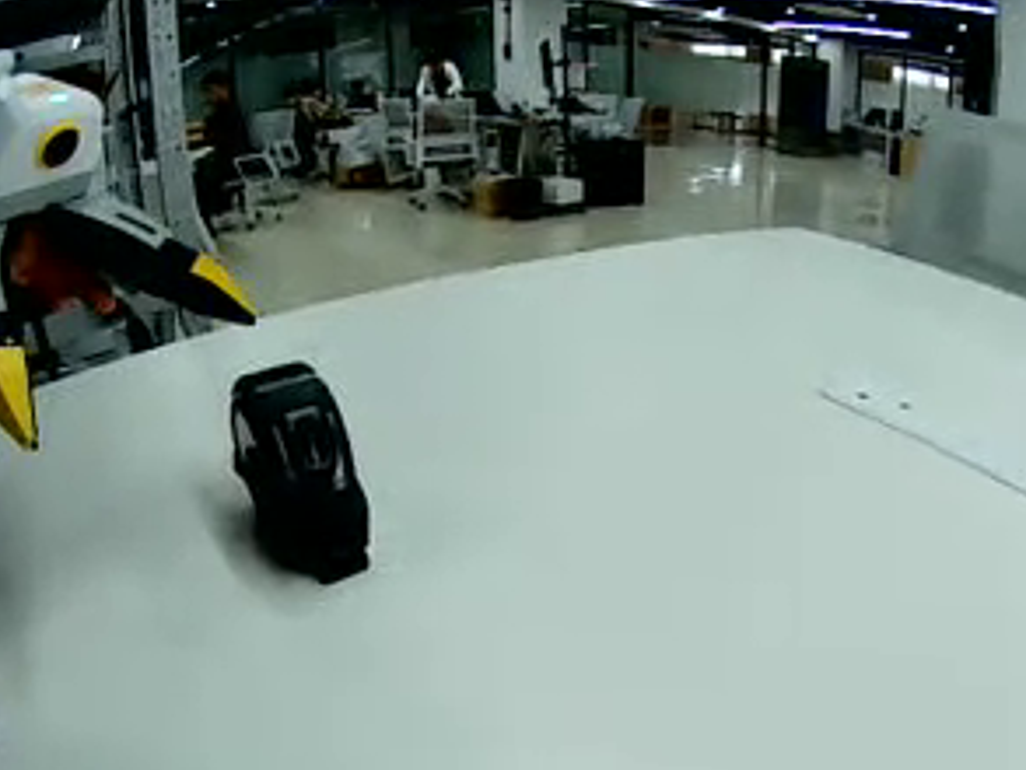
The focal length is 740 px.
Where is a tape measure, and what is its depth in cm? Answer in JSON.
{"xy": [302, 470], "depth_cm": 33.6}
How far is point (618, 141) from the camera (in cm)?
462.8
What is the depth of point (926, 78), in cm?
470.7
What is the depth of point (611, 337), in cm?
62.2
